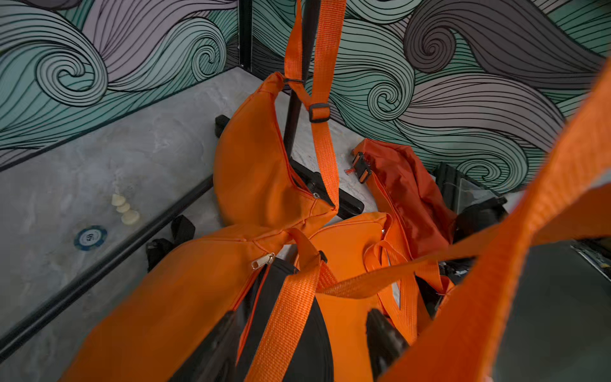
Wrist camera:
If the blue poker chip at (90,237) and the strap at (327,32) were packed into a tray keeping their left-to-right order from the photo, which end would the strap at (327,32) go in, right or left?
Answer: right
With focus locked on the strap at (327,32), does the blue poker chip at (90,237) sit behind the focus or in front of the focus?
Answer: behind the focus
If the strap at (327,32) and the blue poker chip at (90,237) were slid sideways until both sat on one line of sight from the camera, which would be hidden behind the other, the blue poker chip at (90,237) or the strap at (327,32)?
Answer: the blue poker chip
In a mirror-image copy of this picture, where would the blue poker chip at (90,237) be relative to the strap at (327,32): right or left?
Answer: right
